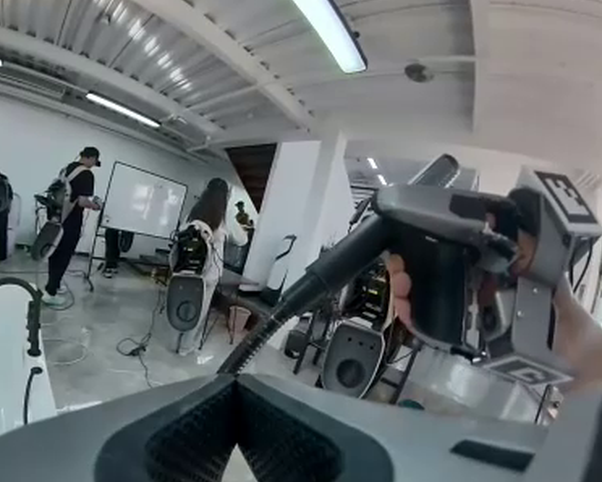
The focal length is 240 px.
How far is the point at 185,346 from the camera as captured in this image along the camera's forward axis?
1.878m

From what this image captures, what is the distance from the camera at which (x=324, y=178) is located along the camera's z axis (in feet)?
9.230

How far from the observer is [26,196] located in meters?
2.279

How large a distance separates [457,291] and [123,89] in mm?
3767

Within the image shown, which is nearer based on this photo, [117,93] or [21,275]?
[21,275]

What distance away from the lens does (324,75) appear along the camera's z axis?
7.211ft

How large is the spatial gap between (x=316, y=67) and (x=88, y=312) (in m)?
3.321

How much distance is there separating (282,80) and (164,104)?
1.925 metres

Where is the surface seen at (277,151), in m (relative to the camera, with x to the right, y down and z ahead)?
(-0.309, -1.335, 3.554)

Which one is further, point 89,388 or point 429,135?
point 429,135

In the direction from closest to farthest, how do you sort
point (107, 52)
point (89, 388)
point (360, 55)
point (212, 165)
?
point (89, 388)
point (360, 55)
point (107, 52)
point (212, 165)

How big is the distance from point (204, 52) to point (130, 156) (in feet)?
9.435

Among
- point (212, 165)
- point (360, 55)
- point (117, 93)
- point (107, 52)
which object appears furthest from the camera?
point (212, 165)

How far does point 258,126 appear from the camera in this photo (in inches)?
135.18

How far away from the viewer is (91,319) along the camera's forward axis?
169.4cm

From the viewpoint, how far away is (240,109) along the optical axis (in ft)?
10.255

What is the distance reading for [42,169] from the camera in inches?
96.44

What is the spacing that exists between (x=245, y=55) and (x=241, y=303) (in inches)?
112.90

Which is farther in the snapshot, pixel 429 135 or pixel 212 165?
pixel 212 165

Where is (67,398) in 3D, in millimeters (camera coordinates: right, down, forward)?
(-1282, 926, 810)

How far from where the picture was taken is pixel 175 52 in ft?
6.537

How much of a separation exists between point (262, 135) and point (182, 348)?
2971mm

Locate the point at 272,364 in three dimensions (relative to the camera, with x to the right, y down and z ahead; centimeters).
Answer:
(-24.6, 128.0, 234.6)
